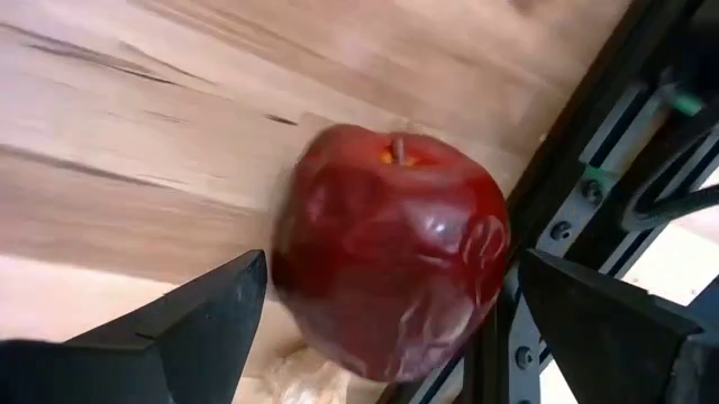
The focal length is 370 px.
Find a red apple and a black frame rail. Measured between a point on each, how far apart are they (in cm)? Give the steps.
Red apple: pixel (388, 249), depth ≈ 9.4 cm
Black frame rail: pixel (584, 168), depth ≈ 14.4 cm
Gap in the image plane ≈ 8.5 cm
Depth gap = 14.4 - 9.4 = 5.0 cm
Distance = sqrt(gap in the image plane^2 + depth gap^2) = sqrt(8.5^2 + 5.0^2) = 9.9 cm
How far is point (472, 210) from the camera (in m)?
0.10
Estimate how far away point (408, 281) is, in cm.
9.6
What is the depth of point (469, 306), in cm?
10.4
